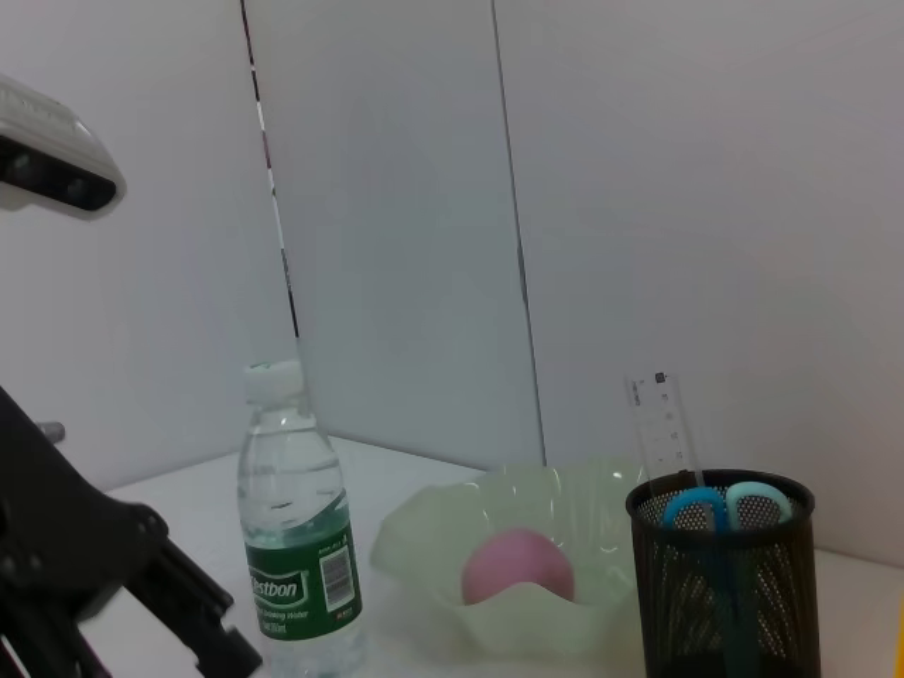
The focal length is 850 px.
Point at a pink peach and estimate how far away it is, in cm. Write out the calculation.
Pixel: (519, 567)
Opposite edges: (464, 567), (570, 563)
Span in the image = sqrt((570 - 464)**2 + (567 - 563)**2) = 106 px
Actual span ~ 6.3 cm
Distance from the camera = focal length * actual span / span in the image = 850 * 6.3 / 106 = 50.5 cm
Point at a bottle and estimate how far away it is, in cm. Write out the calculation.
Pixel: (298, 537)
Opposite edges: (242, 529), (350, 513)
Span in the image = sqrt((350 - 242)**2 + (529 - 513)**2) = 109 px
Actual span ~ 5.9 cm
Distance from the camera = focal length * actual span / span in the image = 850 * 5.9 / 109 = 46.0 cm
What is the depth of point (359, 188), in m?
0.881
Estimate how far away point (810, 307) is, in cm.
53.8
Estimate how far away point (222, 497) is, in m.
0.845
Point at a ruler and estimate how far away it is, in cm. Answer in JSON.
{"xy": [663, 425], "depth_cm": 43.3}
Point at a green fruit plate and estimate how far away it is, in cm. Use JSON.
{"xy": [425, 527], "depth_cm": 57.0}
